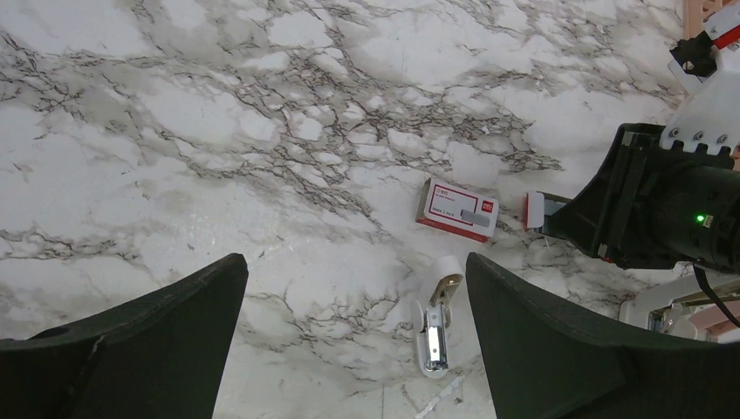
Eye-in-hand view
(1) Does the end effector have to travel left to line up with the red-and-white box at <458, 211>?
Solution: No.
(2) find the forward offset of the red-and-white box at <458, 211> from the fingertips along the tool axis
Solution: 5.3 in.
